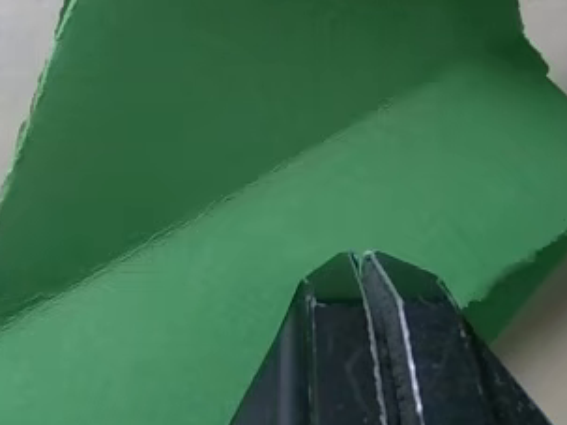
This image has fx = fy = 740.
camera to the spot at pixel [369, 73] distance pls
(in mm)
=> 127 millimeters
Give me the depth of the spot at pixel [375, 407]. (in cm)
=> 6.4 centimeters
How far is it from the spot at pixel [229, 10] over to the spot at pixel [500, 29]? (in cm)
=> 5.7 centimeters
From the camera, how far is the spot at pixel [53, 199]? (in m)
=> 0.102 meters
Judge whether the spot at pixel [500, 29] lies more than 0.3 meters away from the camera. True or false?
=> false
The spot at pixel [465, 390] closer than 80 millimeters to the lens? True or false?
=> true
